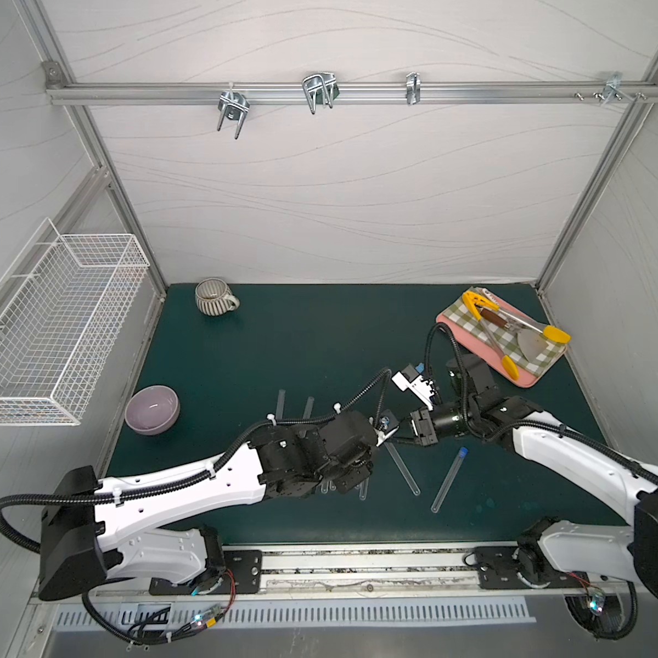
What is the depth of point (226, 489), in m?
0.466
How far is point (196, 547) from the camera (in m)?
0.621
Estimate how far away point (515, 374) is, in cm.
100.2
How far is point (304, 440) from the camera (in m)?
0.561
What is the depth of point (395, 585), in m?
0.739
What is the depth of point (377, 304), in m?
1.173
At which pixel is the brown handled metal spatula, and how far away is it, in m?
(532, 344), 1.089 m
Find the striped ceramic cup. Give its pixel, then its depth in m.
(214, 298), 1.106 m
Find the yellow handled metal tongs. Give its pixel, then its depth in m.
(477, 303), 1.164 m
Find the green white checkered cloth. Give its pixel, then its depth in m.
(522, 343), 1.076 m
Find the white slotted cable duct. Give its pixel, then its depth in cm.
(511, 609), 71.7 cm
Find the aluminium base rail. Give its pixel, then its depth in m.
(287, 568), 0.761 m
